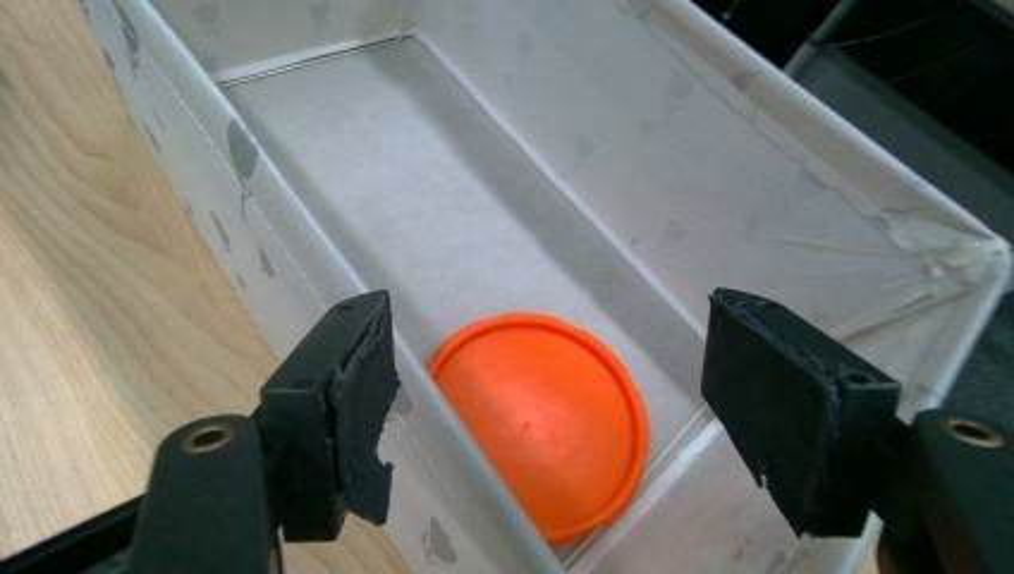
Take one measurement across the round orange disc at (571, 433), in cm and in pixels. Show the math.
Physical span ≈ 14.4 cm
Edge pixels: (491, 319), (623, 507)
Span in pixels = √((623 - 491)² + (507 - 319)²) = 230 px
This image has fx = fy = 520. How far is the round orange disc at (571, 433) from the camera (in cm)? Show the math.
Depth = focal length × physical span / span in pixels = 520 × 14.4 / 230 = 32.6 cm
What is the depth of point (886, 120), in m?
1.304
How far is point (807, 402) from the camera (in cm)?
7.2
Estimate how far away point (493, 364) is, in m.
0.347
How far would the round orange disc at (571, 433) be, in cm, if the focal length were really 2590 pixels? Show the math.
Depth = focal length × physical span / span in pixels = 2590 × 14.4 / 230 = 162.2 cm
